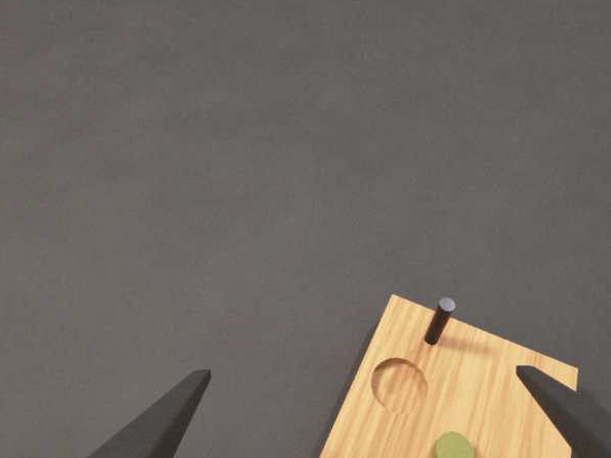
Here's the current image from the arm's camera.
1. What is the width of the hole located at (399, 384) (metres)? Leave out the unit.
0.028
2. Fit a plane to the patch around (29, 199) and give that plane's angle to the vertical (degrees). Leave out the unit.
90
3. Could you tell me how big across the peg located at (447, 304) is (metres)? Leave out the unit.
0.007
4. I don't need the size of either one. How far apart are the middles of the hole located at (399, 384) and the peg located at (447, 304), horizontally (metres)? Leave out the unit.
0.032
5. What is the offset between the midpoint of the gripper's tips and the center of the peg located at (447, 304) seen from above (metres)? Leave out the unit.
0.061
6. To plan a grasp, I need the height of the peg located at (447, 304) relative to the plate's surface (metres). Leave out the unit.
0.035
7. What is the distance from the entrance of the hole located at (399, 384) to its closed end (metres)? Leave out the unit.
0.006
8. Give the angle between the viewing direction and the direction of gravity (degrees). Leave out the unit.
42
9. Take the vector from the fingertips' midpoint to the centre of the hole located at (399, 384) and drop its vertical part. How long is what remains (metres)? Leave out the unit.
0.030
